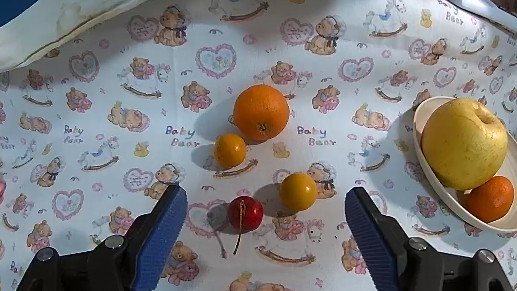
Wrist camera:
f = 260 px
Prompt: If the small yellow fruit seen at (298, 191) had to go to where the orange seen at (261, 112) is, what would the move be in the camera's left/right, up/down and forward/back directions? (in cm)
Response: left: 2.7 centimetres, up: 5.9 centimetres, forward: 3.8 centimetres

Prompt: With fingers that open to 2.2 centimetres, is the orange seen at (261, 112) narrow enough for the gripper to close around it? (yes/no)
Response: no

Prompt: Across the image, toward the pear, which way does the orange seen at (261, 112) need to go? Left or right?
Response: right

